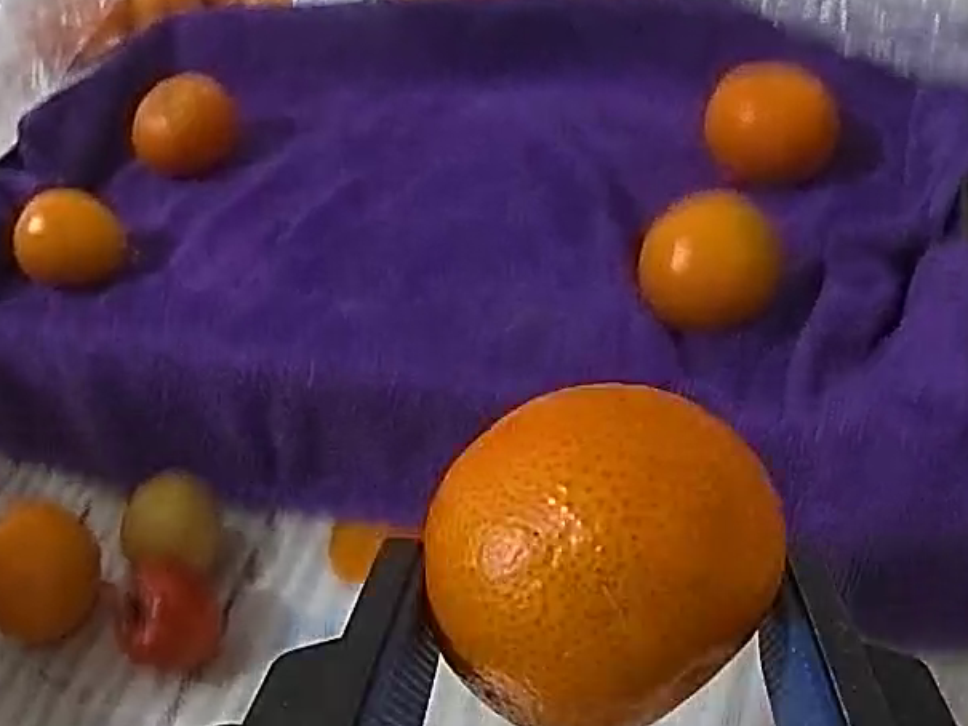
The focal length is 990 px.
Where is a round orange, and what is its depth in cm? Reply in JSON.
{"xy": [602, 544], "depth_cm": 9.8}
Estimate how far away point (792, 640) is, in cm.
10.2
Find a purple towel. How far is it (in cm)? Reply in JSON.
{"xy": [407, 256], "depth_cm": 28.7}
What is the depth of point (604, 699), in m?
0.099
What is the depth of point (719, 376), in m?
0.226
